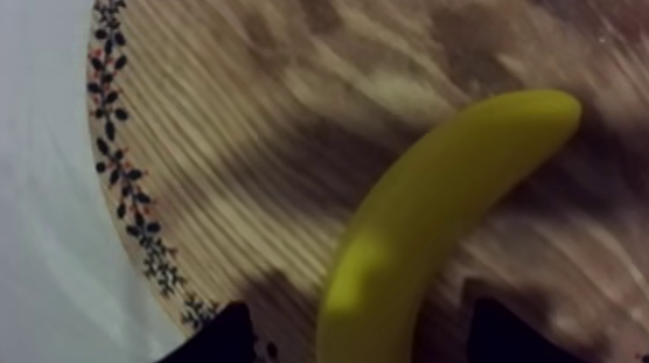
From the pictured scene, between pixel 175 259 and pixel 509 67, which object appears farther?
pixel 175 259

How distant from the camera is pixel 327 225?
0.186m

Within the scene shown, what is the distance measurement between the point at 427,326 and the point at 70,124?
0.223m

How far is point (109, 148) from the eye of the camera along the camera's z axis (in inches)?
8.53

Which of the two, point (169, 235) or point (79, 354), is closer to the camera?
point (169, 235)

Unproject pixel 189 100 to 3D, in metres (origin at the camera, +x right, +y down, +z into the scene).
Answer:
(-0.061, -0.036, 0.196)

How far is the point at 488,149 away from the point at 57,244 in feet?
0.881

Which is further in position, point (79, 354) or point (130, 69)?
point (79, 354)

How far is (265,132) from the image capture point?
18.6 centimetres

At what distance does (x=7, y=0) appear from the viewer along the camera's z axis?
0.239 metres

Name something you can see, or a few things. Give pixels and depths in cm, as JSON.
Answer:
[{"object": "round wooden board", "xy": [252, 106], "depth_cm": 18.6}, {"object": "yellow banana", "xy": [426, 222], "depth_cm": 15.7}]

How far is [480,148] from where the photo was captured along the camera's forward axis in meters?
0.149

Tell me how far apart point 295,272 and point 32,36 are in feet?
0.739

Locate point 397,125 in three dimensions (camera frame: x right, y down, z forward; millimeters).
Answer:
(27, -21, 167)

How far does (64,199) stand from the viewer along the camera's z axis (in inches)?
9.87

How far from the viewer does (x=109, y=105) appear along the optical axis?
0.212 m

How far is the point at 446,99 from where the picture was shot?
0.520ft

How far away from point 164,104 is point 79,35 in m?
0.082
